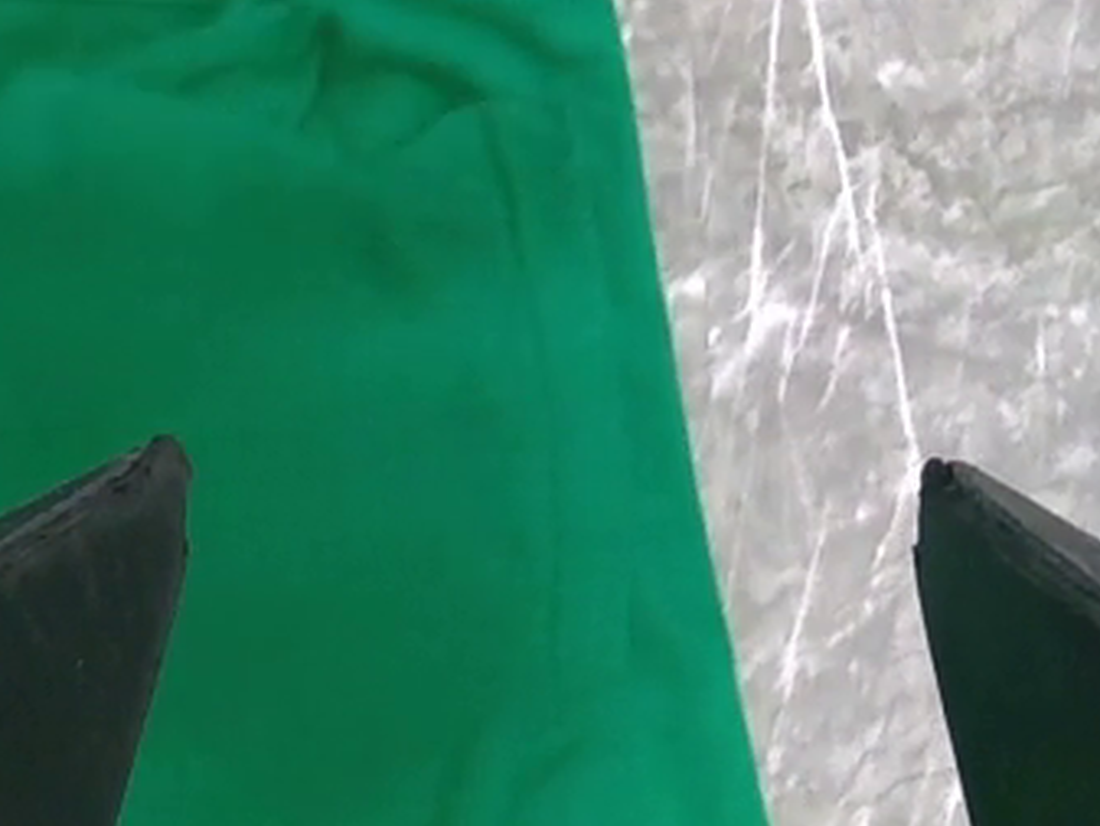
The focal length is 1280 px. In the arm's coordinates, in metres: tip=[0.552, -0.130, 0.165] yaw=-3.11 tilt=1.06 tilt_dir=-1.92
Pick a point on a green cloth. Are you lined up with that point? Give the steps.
Green cloth: at (4, 174)
Where the gripper would land, going straight down: (207, 447)
Gap right in the picture ≈ -0.041 m
Gap up in the picture ≈ 0.052 m
Picture right, in the arm's axes = (cos(yaw), sin(yaw)) = (cos(-3.11), sin(-3.11)) = (-1.000, -0.032)
Picture up, in the arm's axes = (-sin(yaw), cos(yaw)) = (0.032, -1.000)
Move = gap right × picture right + gap up × picture up = -0.041 × (-1.000, -0.032) + 0.052 × (0.032, -1.000) = (0.043, -0.051) m
Goal = tip + move = (0.552, -0.130) + (0.043, -0.051) = (0.595, -0.181) m
Length of the move = √(0.043² + (-0.051)²) = 0.067 m
Lined up (within 0.02 m)? 0.067 ≥ 0.02, so no
